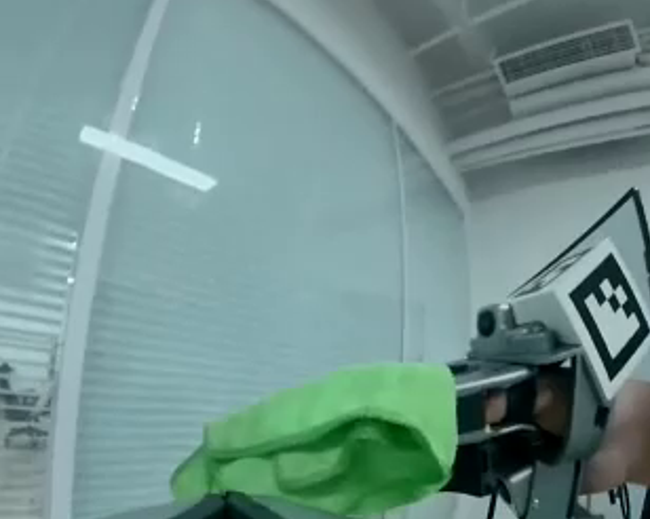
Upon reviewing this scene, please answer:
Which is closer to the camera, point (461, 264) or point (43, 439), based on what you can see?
point (43, 439)

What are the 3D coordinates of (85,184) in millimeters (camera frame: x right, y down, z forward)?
(-370, -144, 425)

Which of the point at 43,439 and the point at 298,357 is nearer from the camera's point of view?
the point at 43,439

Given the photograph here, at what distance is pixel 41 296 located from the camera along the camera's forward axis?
335 mm

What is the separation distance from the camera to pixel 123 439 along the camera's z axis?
1.261ft

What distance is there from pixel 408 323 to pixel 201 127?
3.332 ft

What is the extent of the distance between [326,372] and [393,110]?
1.270m

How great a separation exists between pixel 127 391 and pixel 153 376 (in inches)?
2.07

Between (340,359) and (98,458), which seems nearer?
(98,458)

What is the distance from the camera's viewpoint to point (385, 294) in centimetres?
115.9

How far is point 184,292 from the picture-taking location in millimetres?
539

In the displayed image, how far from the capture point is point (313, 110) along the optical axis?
1.023 meters

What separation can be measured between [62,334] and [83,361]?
0.055 m

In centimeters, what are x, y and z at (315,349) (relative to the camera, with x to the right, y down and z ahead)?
(-1.8, 22.7, 80.9)

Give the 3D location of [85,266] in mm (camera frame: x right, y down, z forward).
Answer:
(-352, -5, 392)

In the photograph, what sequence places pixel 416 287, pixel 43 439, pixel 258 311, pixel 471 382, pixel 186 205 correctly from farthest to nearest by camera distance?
pixel 416 287, pixel 258 311, pixel 186 205, pixel 43 439, pixel 471 382

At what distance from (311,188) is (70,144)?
61.7cm

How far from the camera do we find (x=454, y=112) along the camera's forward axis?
241.8 cm

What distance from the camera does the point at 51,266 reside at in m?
0.357

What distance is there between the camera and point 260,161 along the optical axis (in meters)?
0.778

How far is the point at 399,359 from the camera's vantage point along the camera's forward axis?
1.190 meters

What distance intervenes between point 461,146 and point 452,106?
1.177 ft

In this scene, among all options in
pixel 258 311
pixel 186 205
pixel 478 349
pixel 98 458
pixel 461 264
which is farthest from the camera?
pixel 461 264
